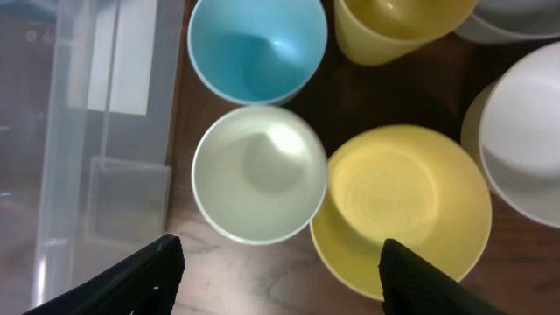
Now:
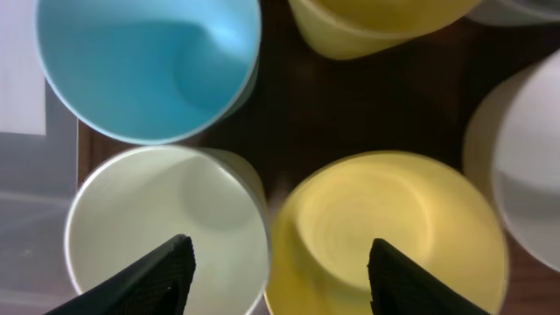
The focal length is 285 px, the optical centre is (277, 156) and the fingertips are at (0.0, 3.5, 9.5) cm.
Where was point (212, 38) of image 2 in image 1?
[273, 49]
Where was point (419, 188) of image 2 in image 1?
[427, 162]
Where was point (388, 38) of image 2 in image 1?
[403, 43]
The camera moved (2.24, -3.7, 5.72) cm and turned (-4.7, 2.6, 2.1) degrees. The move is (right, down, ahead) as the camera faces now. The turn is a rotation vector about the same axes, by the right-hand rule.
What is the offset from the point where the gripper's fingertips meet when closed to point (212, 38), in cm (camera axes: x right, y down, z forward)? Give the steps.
Match in image 1: (273, 49)
Lens distortion: small
With the camera's turn undone = (273, 49) rotated by (4.7, -2.6, -2.1) degrees = (255, 22)
Parallax in x = 255 − 212 = 43 px
Pixels from centre = 255 − 277 = -22 px
Depth = (focal length × move right − pixels from centre × move ahead) / parallax = (285 × 2.24 − (-22) × 5.72) / 43 = (638.4 − (-125.84)) / 43 = 764.24 / 43 = 17.8 cm
Right of the camera = (x − centre x) × depth / focal length = (212 − 277) × 17.8 / 285 = -4.1 cm
Down from the camera = (y − centre y) × depth / focal length = (38 − 156) × 17.8 / 285 = -7.4 cm
From the fingertips = (right, down, depth) − fingertips = (-4.1, -7.4, 17.8) − (0.0, 3.5, 9.5) = (-4.1, -10.9, 8.3) cm
Is that point where the fingertips would close? no
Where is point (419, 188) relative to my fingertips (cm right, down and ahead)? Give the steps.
Match in image 1: (427, 162)
Lens distortion: small
With the camera's turn undone = (427, 162) rotated by (4.7, -2.6, -2.1) degrees = (411, 134)
Parallax in y = 134 − 188 = -54 px
Pixels from centre = 134 − 156 = -22 px
Depth = (focal length × move down − pixels from centre × move ahead) / parallax = (285 × (-3.7) − (-22) × 5.72) / (-54) = (-1054.5 − (-125.84)) / (-54) = -928.66 / (-54) = 17.2 cm
Right of the camera = (x − centre x) × depth / focal length = (419 − 277) × 17.2 / 285 = 8.6 cm
Down from the camera = (y − centre y) × depth / focal length = (188 − 156) × 17.2 / 285 = 1.9 cm
From the fingertips = (right, down, depth) − fingertips = (8.6, 1.9, 17.2) − (0.0, 3.5, 9.5) = (8.6, -1.6, 7.7) cm
Is that point where the fingertips would close? no
